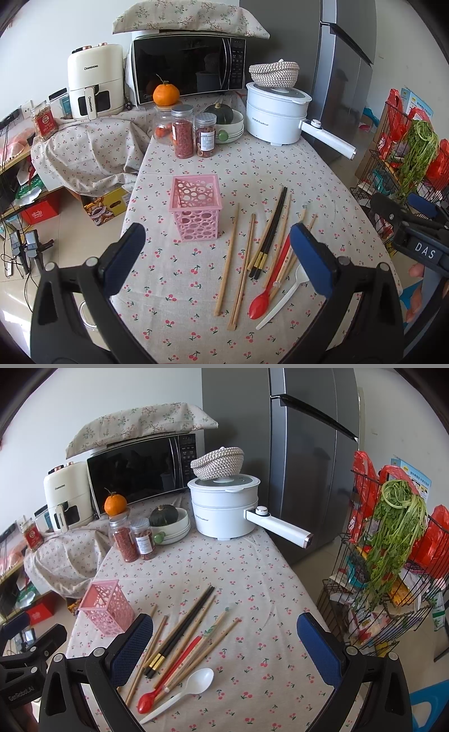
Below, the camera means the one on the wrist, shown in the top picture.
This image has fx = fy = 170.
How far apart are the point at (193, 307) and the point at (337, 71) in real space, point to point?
34.0 inches.
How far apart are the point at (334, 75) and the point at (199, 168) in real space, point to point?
25.4 inches.
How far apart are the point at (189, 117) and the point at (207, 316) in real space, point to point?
16.8 inches.
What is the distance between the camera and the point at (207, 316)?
7.7 inches.
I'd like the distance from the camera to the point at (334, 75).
18.9 inches.
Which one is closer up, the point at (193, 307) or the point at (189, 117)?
The point at (193, 307).
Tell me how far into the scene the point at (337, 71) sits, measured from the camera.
18.7 inches.
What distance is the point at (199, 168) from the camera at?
18.3 inches.
